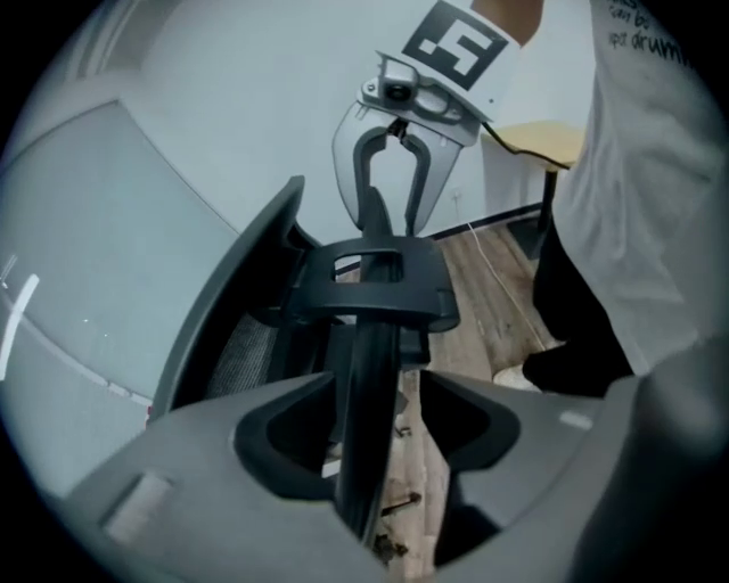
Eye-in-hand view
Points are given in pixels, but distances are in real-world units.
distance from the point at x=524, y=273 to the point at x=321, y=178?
1399mm.
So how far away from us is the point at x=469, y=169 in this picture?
883mm.
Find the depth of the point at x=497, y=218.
1128mm.
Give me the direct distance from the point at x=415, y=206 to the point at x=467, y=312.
988mm.
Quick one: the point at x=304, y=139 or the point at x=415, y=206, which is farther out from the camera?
The point at x=304, y=139.
